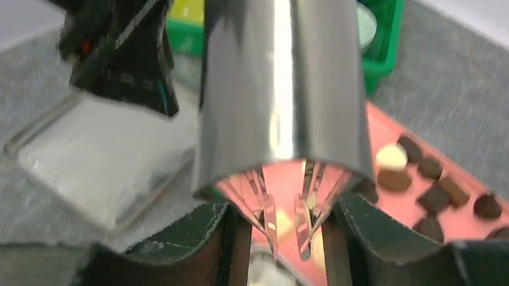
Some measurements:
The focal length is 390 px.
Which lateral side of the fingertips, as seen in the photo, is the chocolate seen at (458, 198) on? right
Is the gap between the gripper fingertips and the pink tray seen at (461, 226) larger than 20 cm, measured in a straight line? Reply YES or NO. YES.
